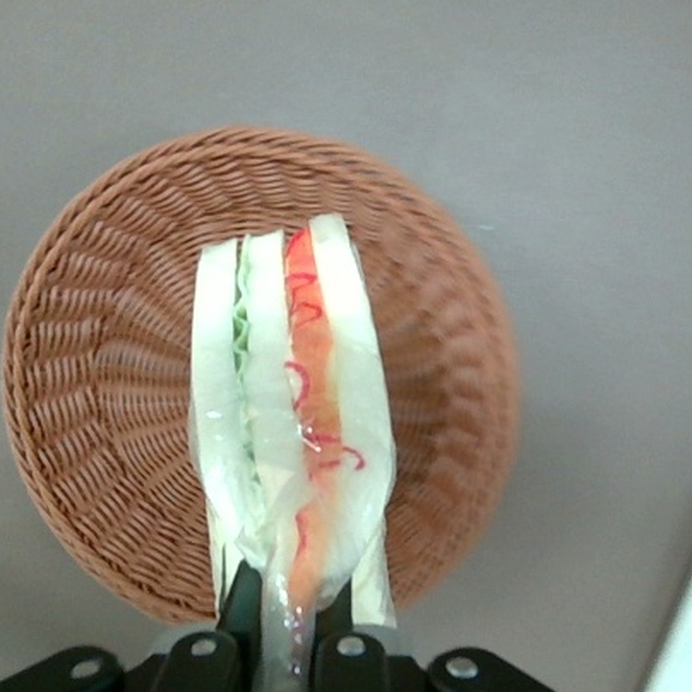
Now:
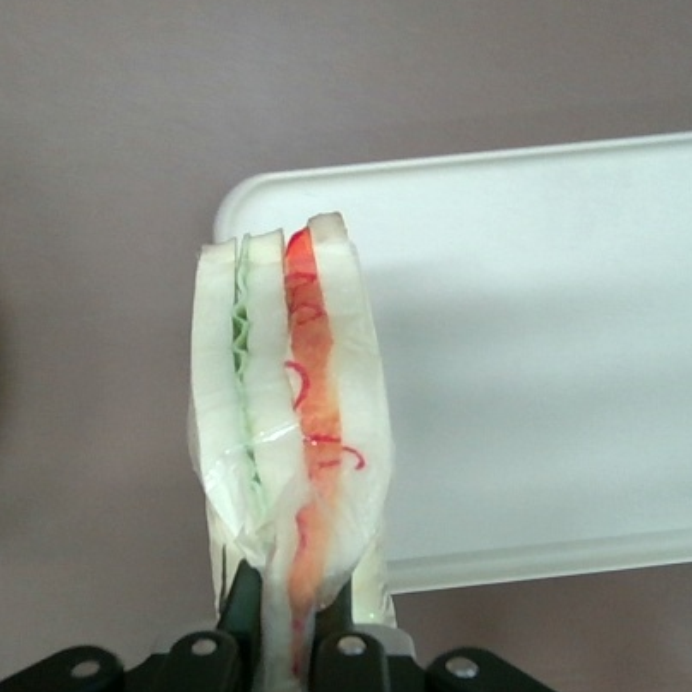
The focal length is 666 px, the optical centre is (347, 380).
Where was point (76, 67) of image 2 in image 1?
[683, 300]
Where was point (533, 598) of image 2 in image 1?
out of view
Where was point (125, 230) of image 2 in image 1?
[650, 440]
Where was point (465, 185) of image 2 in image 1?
out of view
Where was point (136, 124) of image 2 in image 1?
out of view
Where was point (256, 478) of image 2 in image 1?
moved
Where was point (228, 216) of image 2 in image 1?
out of view
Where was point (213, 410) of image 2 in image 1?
moved
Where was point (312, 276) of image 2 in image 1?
moved
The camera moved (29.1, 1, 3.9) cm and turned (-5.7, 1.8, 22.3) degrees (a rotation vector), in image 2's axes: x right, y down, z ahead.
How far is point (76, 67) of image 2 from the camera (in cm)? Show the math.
Match in image 1: (683, 300)
Lens distortion: small
With the camera's turn undone = (683, 300) rotated by (5.7, -1.8, -22.3) degrees = (597, 115)
Disparity in x = 597 − 76 = 521 px
Pixels from centre = 597 − 347 = 250 px
Depth = (focal length × move right − pixels from centre × move ahead) ÷ disparity = (666 × 29.1 − 250 × 3.9) ÷ 521 = (19380.6 − 975) ÷ 521 = 18405.6 ÷ 521 = 35.3 cm
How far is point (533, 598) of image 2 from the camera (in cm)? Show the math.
Match in image 1: out of view, so can't triangulate
Depth ≈ 44.6 cm
